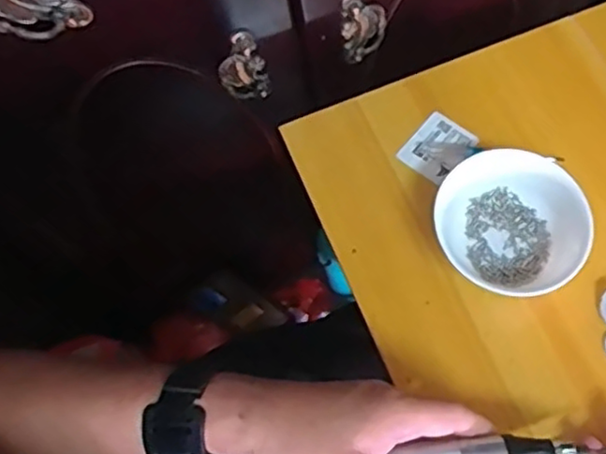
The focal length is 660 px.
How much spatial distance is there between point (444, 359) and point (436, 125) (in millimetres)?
203

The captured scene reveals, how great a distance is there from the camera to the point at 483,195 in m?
0.52

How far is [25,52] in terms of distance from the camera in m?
0.45

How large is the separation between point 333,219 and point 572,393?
0.22 m

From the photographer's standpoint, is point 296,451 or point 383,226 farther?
point 383,226

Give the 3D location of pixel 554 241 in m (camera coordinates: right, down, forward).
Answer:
(0.197, 0.011, 0.501)

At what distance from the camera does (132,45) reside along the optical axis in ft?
1.63

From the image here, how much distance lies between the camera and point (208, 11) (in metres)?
0.50

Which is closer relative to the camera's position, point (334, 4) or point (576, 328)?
point (576, 328)

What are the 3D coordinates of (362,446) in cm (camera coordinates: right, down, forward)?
(3.4, 12.2, 37.2)

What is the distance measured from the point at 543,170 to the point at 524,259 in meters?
0.07

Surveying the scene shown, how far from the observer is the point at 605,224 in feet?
1.67

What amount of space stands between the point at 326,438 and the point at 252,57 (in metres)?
0.33

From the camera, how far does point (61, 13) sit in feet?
1.43

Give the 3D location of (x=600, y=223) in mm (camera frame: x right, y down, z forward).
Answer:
(239, -3, 510)

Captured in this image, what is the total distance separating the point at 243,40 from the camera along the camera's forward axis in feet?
1.78

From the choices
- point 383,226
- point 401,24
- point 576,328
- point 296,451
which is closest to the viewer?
point 296,451

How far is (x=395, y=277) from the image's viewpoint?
0.52 meters

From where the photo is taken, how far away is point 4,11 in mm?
421

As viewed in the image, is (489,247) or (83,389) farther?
(489,247)

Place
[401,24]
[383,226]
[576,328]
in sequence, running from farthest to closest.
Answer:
[401,24] > [383,226] > [576,328]

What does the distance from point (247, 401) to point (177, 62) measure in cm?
28.6
